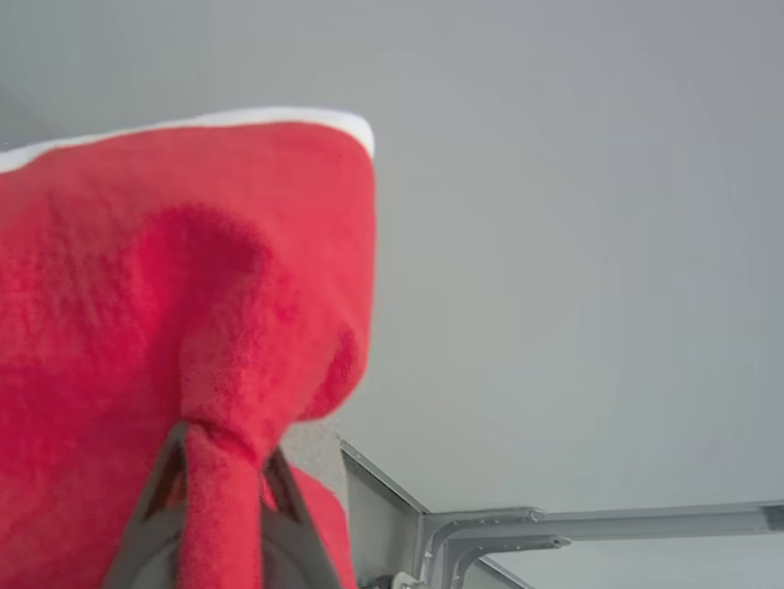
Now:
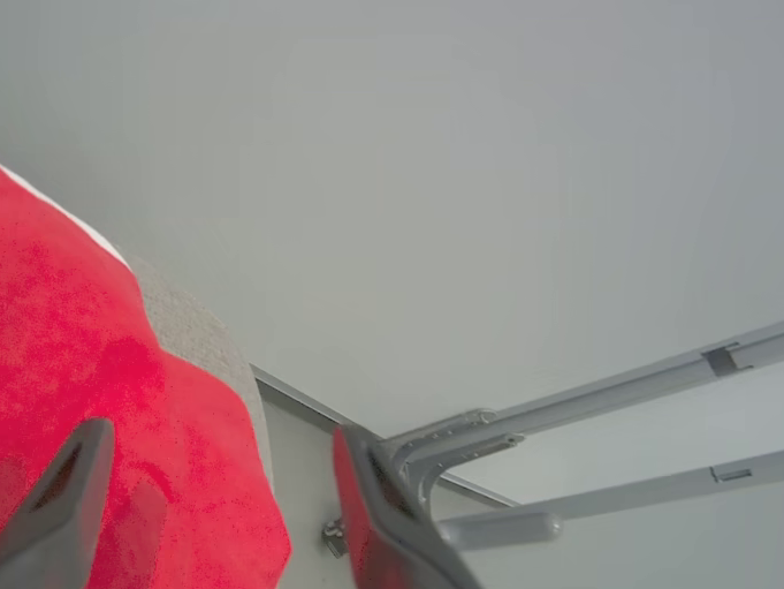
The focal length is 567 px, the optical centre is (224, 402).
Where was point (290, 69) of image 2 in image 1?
[406, 192]
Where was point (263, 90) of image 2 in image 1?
[378, 203]
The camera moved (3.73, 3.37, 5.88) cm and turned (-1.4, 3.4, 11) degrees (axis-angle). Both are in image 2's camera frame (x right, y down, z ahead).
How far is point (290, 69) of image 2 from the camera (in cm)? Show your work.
Same point in image 1: (406, 192)
Lens distortion: small
Corrected for the turn = (406, 192) rotated by (1.4, -3.4, -11) degrees = (327, 152)
Disparity in y = 152 - 69 = 83 px
Pixels from centre = 152 - 402 = -250 px
Depth = (focal length * move down - pixels from centre * move ahead) / disparity = (567 * 3.37 - (-250) * 5.88) / 83 = (1910.79 - (-1470)) / 83 = 3380.79 / 83 = 40.7 cm
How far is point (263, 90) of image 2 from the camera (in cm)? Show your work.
Same point in image 1: (378, 203)
Lens distortion: small
Corrected for the turn = (378, 203) rotated by (1.4, -3.4, -11) degrees = (302, 167)
Disparity in y = 167 - 90 = 77 px
Pixels from centre = 167 - 402 = -235 px
Depth = (focal length * move down - pixels from centre * move ahead) / disparity = (567 * 3.37 - (-235) * 5.88) / 77 = (1910.79 - (-1381.8)) / 77 = 3292.59 / 77 = 42.8 cm
